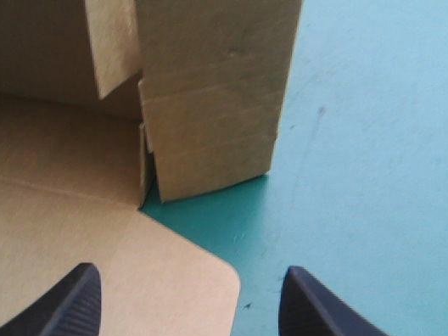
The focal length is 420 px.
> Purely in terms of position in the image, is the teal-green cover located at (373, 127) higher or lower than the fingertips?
higher
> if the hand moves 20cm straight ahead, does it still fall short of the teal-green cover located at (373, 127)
yes
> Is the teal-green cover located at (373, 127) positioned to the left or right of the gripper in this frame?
right
